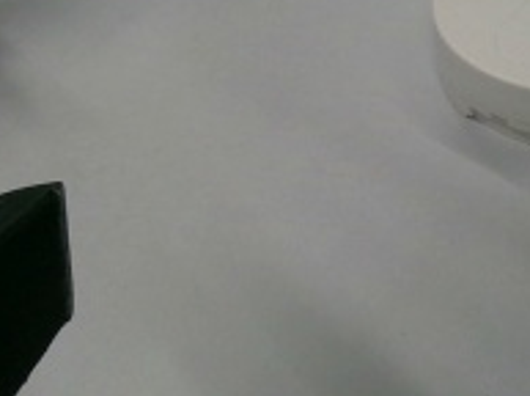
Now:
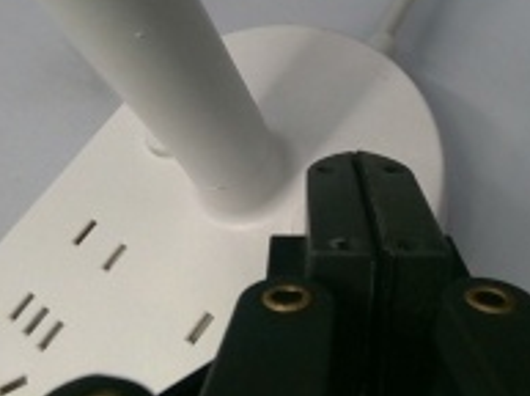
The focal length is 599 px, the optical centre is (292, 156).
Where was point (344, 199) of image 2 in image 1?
out of view
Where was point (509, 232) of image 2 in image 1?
out of view
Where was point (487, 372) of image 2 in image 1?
on the gripper
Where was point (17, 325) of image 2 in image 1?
out of view
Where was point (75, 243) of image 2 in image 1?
out of view
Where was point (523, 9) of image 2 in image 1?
out of view
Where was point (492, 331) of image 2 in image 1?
on the gripper
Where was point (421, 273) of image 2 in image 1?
on the gripper
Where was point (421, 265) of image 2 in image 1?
on the gripper
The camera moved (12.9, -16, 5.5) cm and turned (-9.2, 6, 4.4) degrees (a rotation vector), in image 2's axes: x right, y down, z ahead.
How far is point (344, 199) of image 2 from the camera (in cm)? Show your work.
Same point in image 1: out of view, so can't triangulate
Estimated depth ≈ 8.8 cm
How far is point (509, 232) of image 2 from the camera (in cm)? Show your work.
Same point in image 1: out of view, so can't triangulate
Estimated depth ≈ 16.3 cm
